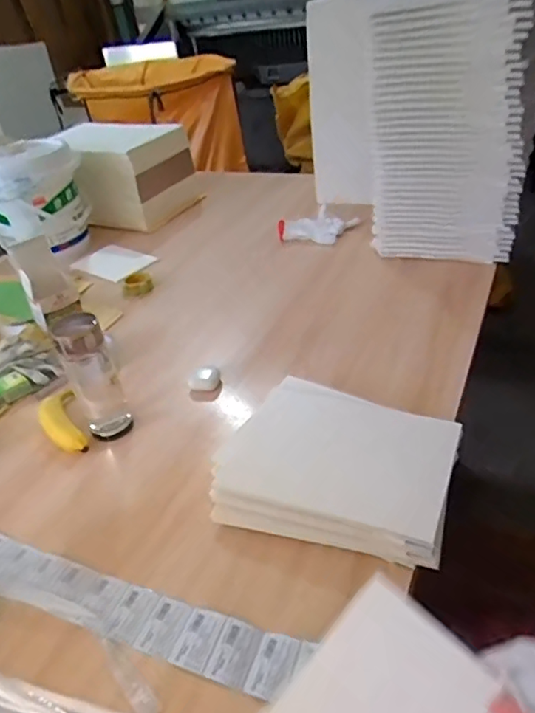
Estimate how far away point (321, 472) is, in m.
0.651
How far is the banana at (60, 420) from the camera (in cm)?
82.9
